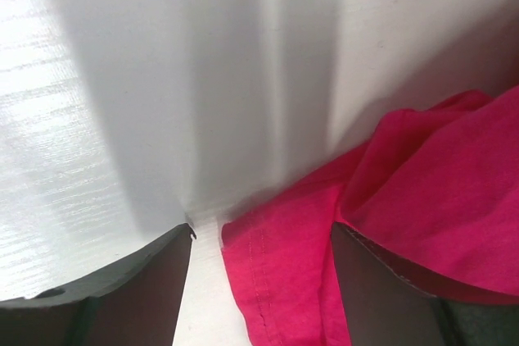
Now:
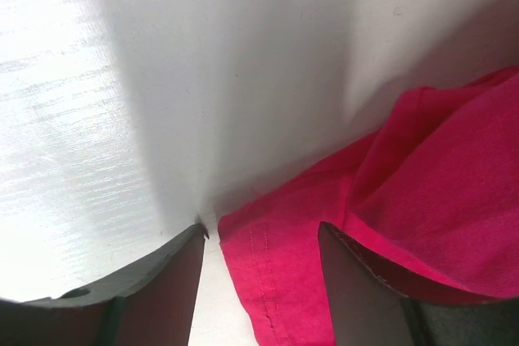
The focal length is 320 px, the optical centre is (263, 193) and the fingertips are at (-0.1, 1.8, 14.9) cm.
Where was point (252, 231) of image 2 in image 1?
[251, 237]
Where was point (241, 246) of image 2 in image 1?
[240, 251]
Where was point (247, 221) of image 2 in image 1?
[248, 228]
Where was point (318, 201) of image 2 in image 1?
[311, 209]
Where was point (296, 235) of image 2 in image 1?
[290, 239]
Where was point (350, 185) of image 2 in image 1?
[340, 195]
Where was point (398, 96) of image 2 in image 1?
[379, 115]
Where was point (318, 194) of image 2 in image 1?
[310, 202]
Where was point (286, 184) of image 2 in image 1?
[282, 193]
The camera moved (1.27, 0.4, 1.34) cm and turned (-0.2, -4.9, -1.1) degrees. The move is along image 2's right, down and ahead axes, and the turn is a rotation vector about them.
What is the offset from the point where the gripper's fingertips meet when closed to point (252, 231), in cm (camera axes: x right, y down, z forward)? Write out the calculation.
In image 1: (251, 237)
Lens distortion: small
Corrected for the turn = (251, 237) rotated by (0.2, 4.9, 1.1) degrees = (278, 236)
Disparity in x = 278 - 252 = 26 px
Pixels from centre = 278 - 263 = 15 px
Depth = (focal length * move right - pixels from centre * move ahead) / disparity = (320 * 1.27 - 15 * 1.34) / 26 = (406.4 - 20.1) / 26 = 386.3 / 26 = 14.9 cm
Right of the camera = (x - centre x) * depth / focal length = (252 - 263) * 14.9 / 320 = -0.5 cm
Down from the camera = (y - centre y) * depth / focal length = (231 - 193) * 14.9 / 320 = 1.8 cm
From the fingertips = (right, down, depth) - fingertips = (-0.5, 1.8, 14.9) - (-0.1, 1.8, 14.9) = (-0.4, 0.0, 0.0) cm
Between the fingers? yes
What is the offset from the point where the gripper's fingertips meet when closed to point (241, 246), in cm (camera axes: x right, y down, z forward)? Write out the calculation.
In image 1: (240, 251)
Lens distortion: small
Corrected for the turn = (240, 251) rotated by (0.2, 4.9, 1.1) degrees = (266, 250)
Disparity in x = 266 - 241 = 25 px
Pixels from centre = 266 - 263 = 3 px
Depth = (focal length * move right - pixels from centre * move ahead) / disparity = (320 * 1.27 - 3 * 1.34) / 25 = (406.4 - 4.02) / 25 = 402.38 / 25 = 16.1 cm
Right of the camera = (x - centre x) * depth / focal length = (241 - 263) * 16.1 / 320 = -1.1 cm
Down from the camera = (y - centre y) * depth / focal length = (246 - 193) * 16.1 / 320 = 2.7 cm
From the fingertips = (right, down, depth) - fingertips = (-1.1, 2.7, 16.1) - (-0.1, 1.8, 14.9) = (-1.0, 0.9, 1.2) cm
Between the fingers? maybe
